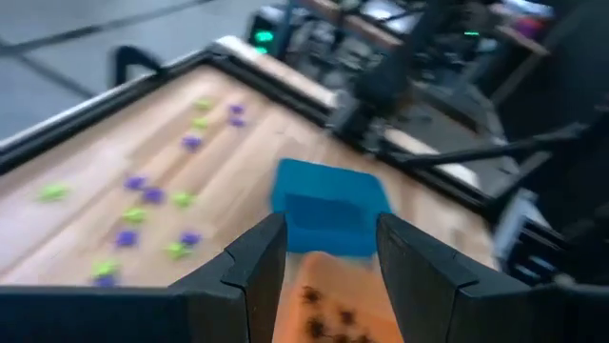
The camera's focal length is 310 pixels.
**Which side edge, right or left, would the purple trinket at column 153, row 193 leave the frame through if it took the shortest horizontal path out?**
left

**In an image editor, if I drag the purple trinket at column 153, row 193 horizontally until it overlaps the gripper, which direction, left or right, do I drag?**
right

